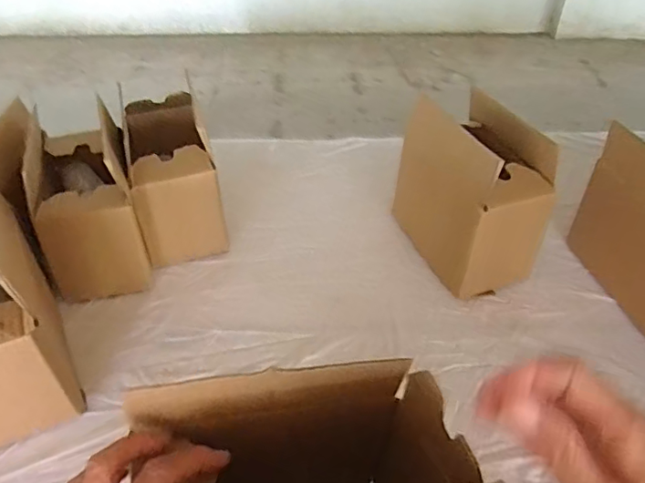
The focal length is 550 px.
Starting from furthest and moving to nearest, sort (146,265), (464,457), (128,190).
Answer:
(146,265), (128,190), (464,457)

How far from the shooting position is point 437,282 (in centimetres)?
60.4

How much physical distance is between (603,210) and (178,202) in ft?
1.500

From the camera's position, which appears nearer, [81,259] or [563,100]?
[81,259]

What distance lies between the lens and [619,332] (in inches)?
22.16

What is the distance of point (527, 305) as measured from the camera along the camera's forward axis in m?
0.594

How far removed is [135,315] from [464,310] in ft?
1.145

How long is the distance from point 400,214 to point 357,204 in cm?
6.9

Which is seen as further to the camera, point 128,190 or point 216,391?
point 128,190

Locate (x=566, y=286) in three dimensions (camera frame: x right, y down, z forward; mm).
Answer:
(267, 50, 615)

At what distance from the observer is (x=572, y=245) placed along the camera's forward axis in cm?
66.0

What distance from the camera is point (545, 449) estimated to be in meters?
0.245

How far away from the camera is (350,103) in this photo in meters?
2.704

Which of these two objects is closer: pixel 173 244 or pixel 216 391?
pixel 216 391

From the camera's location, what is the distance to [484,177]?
20.02 inches

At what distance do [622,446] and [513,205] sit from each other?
0.321 meters

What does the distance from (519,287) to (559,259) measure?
80mm

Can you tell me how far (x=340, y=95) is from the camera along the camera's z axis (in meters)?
2.789

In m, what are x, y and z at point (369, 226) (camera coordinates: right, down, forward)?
(0.058, -0.019, 0.680)

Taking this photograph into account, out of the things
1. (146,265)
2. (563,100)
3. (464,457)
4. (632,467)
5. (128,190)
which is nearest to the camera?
(632,467)

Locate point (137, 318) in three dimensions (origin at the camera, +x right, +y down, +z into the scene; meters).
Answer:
(-0.199, 0.083, 0.575)

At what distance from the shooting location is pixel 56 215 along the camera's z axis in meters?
0.527

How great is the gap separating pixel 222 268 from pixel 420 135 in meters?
0.268
